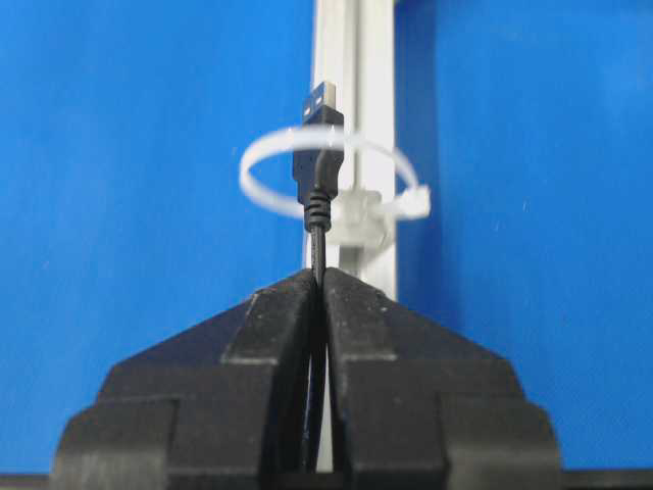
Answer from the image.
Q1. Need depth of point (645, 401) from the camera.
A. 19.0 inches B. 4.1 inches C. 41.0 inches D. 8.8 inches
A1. D

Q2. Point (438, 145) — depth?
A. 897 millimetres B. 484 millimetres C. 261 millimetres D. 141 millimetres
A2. C

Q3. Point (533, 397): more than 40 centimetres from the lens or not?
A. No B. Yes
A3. A

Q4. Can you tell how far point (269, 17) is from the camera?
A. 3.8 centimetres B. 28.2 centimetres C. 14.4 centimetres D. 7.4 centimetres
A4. B

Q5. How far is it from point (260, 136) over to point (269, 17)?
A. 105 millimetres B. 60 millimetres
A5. B

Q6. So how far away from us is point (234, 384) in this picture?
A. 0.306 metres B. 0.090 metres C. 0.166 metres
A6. B

